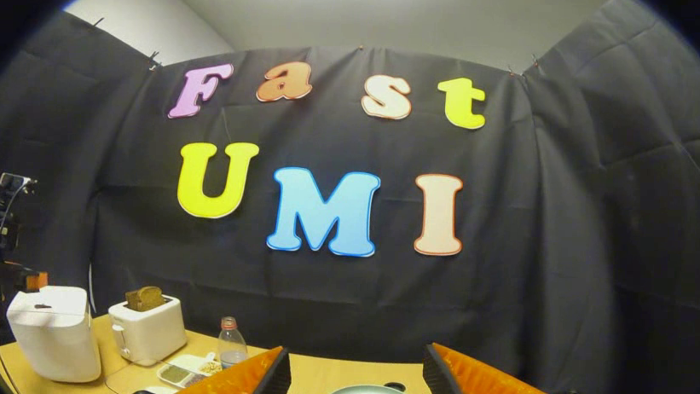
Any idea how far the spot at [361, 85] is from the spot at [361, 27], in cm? 139 centimeters
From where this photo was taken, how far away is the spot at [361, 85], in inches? 39 inches
